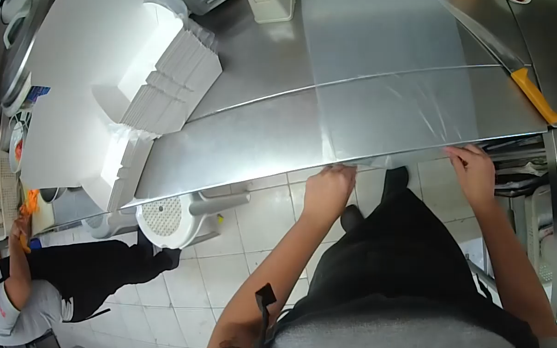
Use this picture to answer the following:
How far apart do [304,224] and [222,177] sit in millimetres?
207

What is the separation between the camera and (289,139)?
51.4 centimetres

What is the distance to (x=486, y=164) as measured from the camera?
390mm

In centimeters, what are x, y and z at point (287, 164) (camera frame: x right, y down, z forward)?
(1.7, -1.7, 51.8)

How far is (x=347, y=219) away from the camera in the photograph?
119.5 centimetres

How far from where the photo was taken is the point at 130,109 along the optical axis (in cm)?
42.1

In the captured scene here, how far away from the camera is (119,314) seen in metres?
1.72

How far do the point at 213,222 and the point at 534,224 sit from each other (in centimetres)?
142.0

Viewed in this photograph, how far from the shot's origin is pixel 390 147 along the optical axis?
46.5 cm

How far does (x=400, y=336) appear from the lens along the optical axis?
0.585ft

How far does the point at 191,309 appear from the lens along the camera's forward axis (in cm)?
159.9

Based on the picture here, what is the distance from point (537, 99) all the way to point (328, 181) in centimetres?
44.2

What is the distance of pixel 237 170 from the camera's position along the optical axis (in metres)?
0.55

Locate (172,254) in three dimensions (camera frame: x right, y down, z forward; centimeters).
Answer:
(-63.3, 44.9, 153.1)

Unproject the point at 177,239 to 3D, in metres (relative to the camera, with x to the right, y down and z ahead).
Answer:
(-0.414, 0.250, 1.071)

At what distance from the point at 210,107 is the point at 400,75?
38.0cm

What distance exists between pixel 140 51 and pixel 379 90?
0.47m

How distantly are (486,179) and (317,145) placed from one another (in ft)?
1.01
